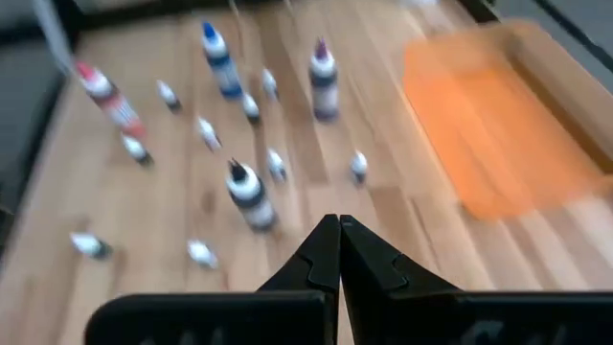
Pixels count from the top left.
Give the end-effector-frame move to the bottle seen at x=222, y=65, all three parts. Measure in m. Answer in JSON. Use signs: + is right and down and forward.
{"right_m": -0.135, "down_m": -0.045, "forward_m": 0.367}
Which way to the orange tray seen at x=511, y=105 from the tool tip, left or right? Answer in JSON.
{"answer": "right"}
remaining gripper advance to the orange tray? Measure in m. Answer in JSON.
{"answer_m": 0.337}
